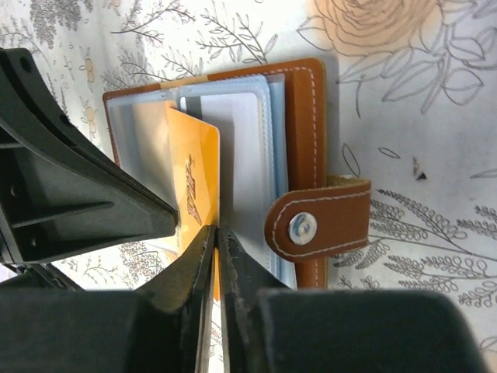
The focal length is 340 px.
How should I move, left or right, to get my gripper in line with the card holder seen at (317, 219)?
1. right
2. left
1.

